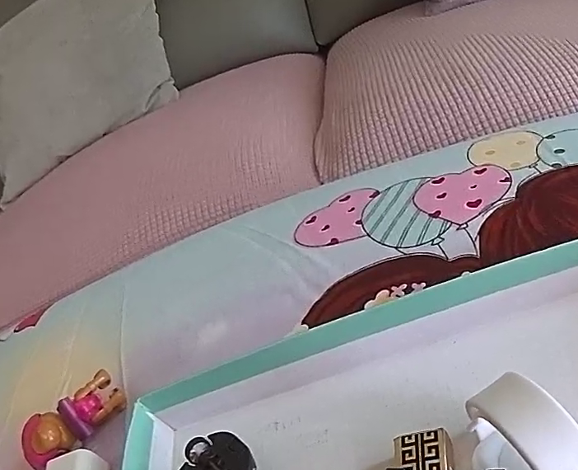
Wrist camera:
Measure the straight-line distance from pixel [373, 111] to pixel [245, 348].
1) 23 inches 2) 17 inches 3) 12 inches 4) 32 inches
3
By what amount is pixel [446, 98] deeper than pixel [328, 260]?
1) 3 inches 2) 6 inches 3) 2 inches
2
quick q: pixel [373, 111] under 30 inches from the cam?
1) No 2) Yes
2
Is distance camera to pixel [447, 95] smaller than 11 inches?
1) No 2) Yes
1
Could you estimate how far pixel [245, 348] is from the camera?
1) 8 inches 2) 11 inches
2
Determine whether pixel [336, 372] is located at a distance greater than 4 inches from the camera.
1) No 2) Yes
2
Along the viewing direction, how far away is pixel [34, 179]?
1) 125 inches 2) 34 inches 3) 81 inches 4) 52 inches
2
